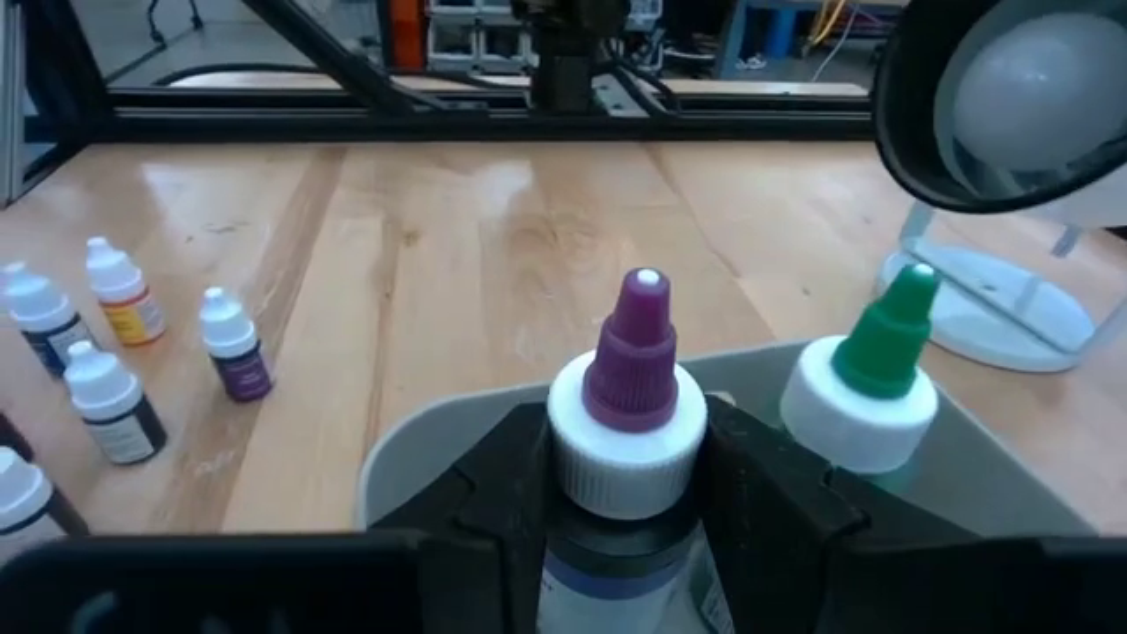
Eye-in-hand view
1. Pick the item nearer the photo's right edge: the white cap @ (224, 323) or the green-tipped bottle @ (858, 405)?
the green-tipped bottle
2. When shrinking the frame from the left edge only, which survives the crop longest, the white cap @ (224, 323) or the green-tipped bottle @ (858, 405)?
the green-tipped bottle
